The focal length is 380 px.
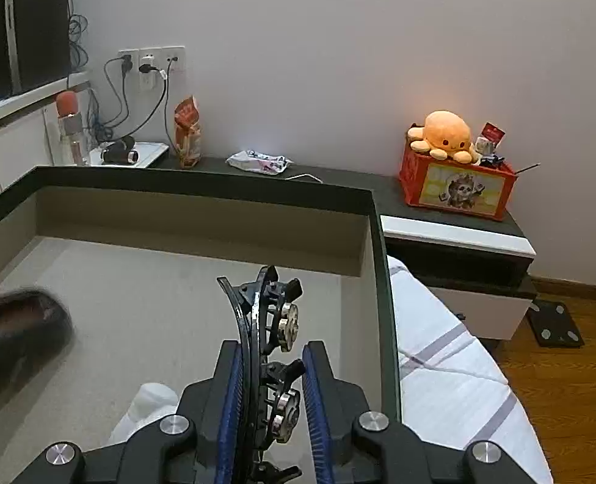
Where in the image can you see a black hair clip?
(259, 390)

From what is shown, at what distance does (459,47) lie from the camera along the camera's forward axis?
3.171 ft

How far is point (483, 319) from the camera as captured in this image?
100.7 centimetres

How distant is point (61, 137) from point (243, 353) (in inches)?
44.65

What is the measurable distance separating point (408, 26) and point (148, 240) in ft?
3.42

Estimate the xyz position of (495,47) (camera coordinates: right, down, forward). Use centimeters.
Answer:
(62.5, -61.0, 94.4)

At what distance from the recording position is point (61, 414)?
14.5 cm

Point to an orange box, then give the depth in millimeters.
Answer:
(458, 189), 992 millimeters

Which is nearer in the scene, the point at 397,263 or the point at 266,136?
the point at 397,263

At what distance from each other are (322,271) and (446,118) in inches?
33.66

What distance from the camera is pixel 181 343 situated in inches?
7.76

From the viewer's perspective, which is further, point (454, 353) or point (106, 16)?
point (106, 16)

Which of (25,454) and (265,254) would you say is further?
(265,254)

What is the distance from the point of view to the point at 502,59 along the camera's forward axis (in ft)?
3.15

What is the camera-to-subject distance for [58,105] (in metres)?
0.87

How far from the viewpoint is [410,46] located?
98.9 cm

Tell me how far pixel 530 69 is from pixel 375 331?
1.23 m

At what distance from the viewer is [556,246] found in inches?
50.29

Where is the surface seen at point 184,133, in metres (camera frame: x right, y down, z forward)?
(-0.346, -0.338, 1.097)

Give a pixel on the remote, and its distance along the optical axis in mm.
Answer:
[15,329], 141 mm
